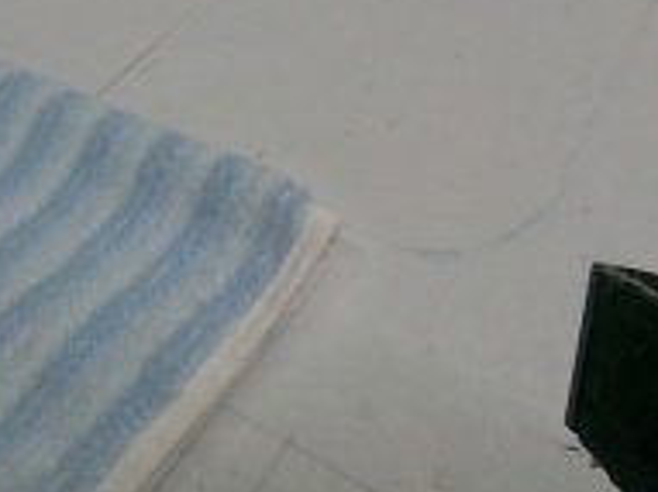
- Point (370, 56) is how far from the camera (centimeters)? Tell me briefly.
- Somewhere near 24.6 cm.
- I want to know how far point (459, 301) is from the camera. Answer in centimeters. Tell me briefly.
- 18.6 cm or so.
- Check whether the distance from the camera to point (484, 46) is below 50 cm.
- Yep
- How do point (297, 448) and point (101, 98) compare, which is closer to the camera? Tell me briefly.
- Point (297, 448), I think.
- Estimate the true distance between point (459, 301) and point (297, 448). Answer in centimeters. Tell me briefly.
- 5.5 cm or so.
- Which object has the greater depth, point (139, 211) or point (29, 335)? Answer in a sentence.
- My answer is point (139, 211).
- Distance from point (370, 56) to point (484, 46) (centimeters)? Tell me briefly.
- approx 3.6 cm
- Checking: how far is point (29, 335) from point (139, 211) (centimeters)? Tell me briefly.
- Around 4.7 cm, point to point.
